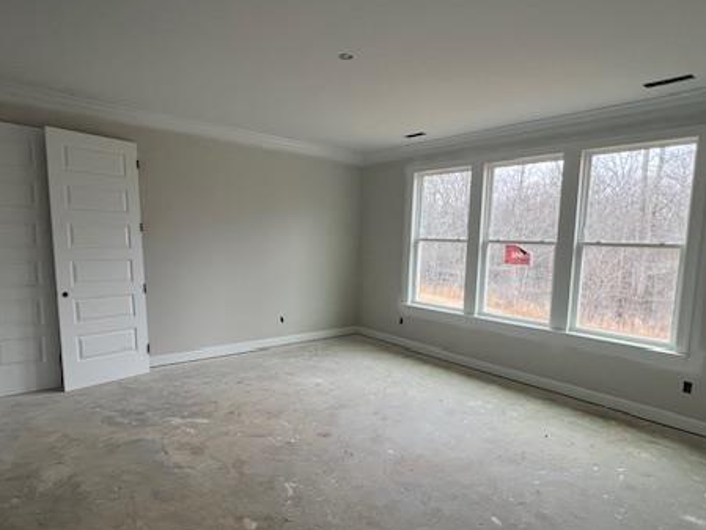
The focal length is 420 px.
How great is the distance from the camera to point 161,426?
314cm

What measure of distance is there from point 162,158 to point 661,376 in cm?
508

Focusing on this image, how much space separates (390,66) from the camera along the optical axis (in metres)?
3.00

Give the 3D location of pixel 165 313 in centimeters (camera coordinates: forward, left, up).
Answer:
(457, 204, -54)

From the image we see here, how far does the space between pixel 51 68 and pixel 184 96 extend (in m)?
0.96

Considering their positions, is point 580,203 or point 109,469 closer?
point 109,469

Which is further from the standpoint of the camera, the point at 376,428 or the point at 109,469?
the point at 376,428

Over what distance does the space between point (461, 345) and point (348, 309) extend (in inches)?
76.1

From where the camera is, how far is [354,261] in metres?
6.33

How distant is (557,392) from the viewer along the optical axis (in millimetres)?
4080

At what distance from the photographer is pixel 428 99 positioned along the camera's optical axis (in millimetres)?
3667

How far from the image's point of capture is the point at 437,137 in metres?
5.00

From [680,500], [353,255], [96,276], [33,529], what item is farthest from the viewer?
[353,255]

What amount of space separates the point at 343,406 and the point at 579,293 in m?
2.49

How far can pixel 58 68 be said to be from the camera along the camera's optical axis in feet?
10.6

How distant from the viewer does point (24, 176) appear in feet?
12.2

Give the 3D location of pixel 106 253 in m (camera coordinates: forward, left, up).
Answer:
(4.06, 2.37, 0.09)

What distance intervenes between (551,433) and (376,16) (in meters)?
3.10

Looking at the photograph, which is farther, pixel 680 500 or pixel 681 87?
pixel 681 87

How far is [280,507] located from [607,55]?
3.31 m

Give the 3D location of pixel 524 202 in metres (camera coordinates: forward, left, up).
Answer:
(4.49, -1.80, 0.64)

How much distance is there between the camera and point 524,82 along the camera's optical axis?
321 centimetres

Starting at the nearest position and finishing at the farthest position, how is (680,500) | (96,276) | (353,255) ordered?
(680,500) < (96,276) < (353,255)
